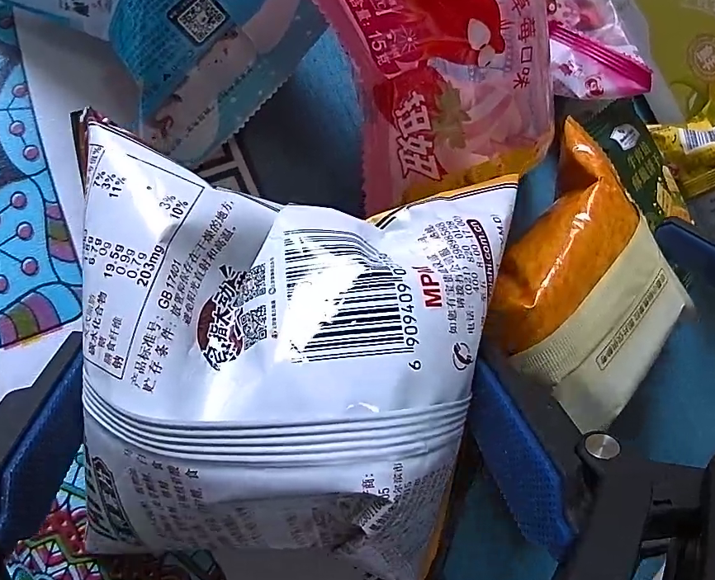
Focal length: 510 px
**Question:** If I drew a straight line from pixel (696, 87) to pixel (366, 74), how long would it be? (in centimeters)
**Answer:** 24.9

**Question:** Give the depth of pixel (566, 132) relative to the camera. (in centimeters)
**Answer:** 17.1

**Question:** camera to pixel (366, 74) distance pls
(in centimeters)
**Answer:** 12.4

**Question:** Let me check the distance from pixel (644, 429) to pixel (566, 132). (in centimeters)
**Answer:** 15.6

